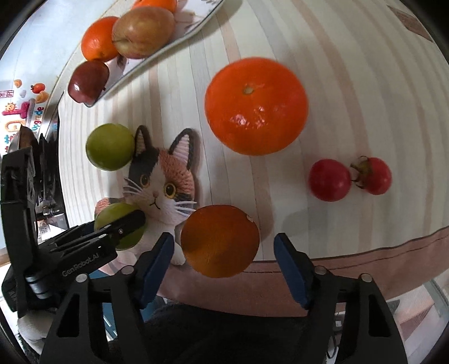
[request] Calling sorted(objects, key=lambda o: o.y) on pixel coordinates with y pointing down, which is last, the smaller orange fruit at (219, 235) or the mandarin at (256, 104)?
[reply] the smaller orange fruit
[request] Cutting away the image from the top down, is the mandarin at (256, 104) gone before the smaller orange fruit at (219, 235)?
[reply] yes
